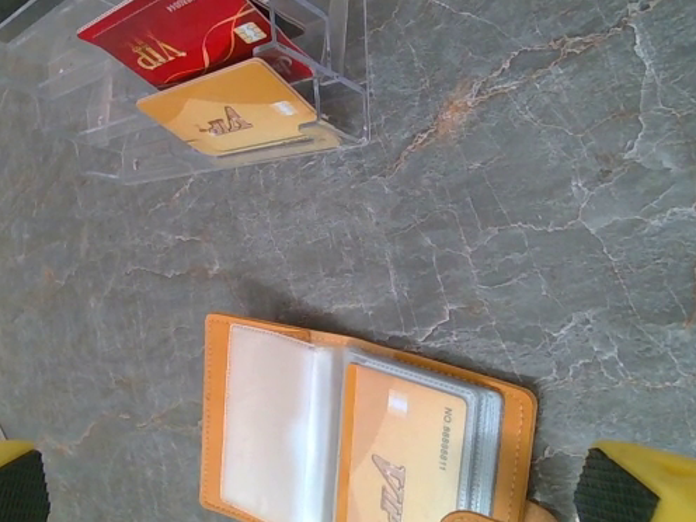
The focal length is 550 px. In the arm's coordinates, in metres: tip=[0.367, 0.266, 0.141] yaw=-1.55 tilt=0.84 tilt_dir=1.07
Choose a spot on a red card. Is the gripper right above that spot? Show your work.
Red card: pixel (201, 28)
Where the gripper would land: (567, 345)
Offset right in the picture ~ -0.114 m
Offset up in the picture ~ 0.113 m
Picture right, in the arm's axes = (cos(yaw), sin(yaw)) = (cos(-1.55), sin(-1.55)) = (0.021, -1.000)
Picture up, in the arm's axes = (-sin(yaw), cos(yaw)) = (1.000, 0.021)
Move = offset right * picture right + offset up * picture up = -0.114 * (0.021, -1.000) + 0.113 * (1.000, 0.021) = (0.111, 0.116) m
New position = tip + move = (0.367, 0.266) + (0.111, 0.116) = (0.478, 0.382) m
Distance to move = sqrt(0.111**2 + 0.116**2) = 0.161 m
Lined up (within 0.02 m)? 0.161 >= 0.02, so no
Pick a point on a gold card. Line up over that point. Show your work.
Gold card: pixel (404, 425)
Where the gripper would land: (567, 345)
Offset right in the picture ~ -0.055 m
Offset up in the picture ~ -0.039 m
Picture right, in the arm's axes = (cos(yaw), sin(yaw)) = (cos(-1.55), sin(-1.55)) = (0.021, -1.000)
Picture up, in the arm's axes = (-sin(yaw), cos(yaw)) = (1.000, 0.021)
Move = offset right * picture right + offset up * picture up = -0.055 * (0.021, -1.000) + (-0.039) * (1.000, 0.021) = (-0.040, 0.054) m
New position = tip + move = (0.367, 0.266) + (-0.040, 0.054) = (0.327, 0.320) m
Distance to move = sqrt((-0.040)**2 + 0.054**2) = 0.067 m
Lined up already (within 0.02 m)? 0.067 >= 0.02, so no
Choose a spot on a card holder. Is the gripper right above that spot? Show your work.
Card holder: pixel (320, 418)
Where the gripper would land: (567, 345)
Offset right in the picture ~ -0.100 m
Offset up in the picture ~ -0.048 m
Picture right, in the arm's axes = (cos(yaw), sin(yaw)) = (cos(-1.55), sin(-1.55)) = (0.021, -1.000)
Picture up, in the arm's axes = (-sin(yaw), cos(yaw)) = (1.000, 0.021)
Move = offset right * picture right + offset up * picture up = -0.100 * (0.021, -1.000) + (-0.048) * (1.000, 0.021) = (-0.050, 0.099) m
New position = tip + move = (0.367, 0.266) + (-0.050, 0.099) = (0.317, 0.365) m
Distance to move = sqrt((-0.050)**2 + 0.099**2) = 0.111 m
Lined up (within 0.02 m)? 0.111 >= 0.02, so no
